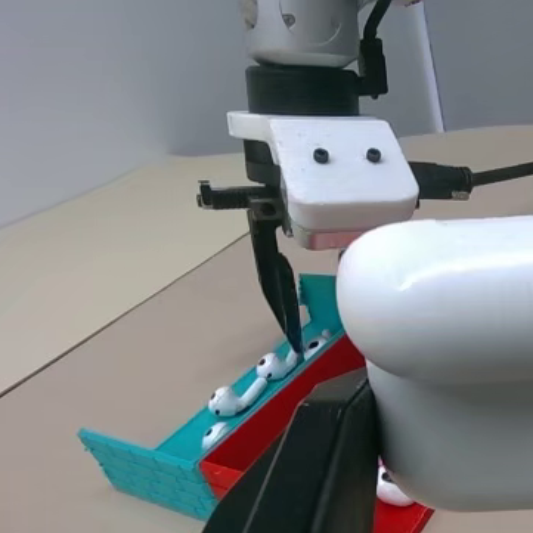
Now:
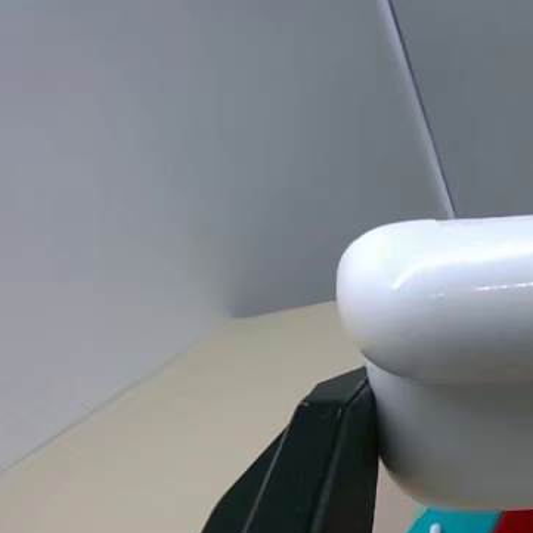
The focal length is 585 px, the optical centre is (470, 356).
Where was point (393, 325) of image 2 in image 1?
moved
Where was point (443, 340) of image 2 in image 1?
moved
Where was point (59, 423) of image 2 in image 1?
out of view
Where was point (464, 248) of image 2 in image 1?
moved
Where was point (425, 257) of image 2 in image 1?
moved
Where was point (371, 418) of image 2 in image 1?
on the gripper
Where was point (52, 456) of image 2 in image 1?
out of view
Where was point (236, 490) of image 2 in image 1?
on the gripper
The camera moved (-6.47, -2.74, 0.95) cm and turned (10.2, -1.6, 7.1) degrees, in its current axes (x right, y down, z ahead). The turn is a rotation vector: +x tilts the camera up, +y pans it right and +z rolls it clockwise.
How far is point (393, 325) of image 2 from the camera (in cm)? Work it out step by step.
In image 1: it moved, so can't triangulate
Estimated depth ≈ 7.2 cm
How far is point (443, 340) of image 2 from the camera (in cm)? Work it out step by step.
In image 1: it moved, so can't triangulate
Estimated depth ≈ 7.2 cm
